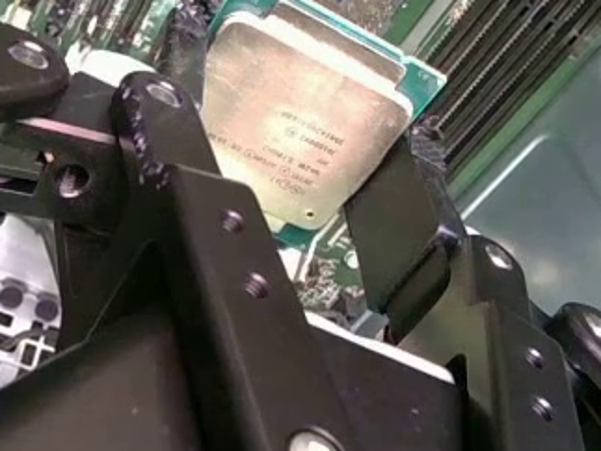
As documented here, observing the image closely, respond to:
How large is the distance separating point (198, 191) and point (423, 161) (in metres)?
0.070

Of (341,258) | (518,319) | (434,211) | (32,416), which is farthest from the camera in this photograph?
(341,258)

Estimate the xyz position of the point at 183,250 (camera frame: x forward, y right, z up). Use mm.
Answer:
(82, -13, -3)

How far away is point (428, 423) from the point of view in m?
0.089

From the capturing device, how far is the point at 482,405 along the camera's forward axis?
9.2cm

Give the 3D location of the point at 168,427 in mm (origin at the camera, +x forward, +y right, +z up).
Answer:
(69, -12, -18)

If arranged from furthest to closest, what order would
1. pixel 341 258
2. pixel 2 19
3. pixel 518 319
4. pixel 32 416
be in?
pixel 341 258 > pixel 2 19 > pixel 518 319 > pixel 32 416

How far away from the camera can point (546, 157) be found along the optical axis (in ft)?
0.828

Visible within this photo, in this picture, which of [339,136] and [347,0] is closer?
[339,136]

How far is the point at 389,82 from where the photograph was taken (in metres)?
0.146

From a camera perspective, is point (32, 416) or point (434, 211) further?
point (434, 211)

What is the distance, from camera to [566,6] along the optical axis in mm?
228

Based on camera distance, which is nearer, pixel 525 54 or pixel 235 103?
pixel 235 103

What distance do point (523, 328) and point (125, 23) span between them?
16.6 cm

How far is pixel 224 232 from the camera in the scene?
8.6 cm

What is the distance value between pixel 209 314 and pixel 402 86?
0.089 meters

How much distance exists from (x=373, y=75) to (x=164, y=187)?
6.7cm

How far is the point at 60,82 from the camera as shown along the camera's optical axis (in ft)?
0.334

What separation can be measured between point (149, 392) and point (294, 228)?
0.328 feet

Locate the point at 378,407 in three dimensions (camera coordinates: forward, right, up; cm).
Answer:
(8.7, 0.9, -2.0)

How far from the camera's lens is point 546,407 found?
93 mm

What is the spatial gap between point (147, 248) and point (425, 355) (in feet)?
0.154

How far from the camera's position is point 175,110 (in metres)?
0.110
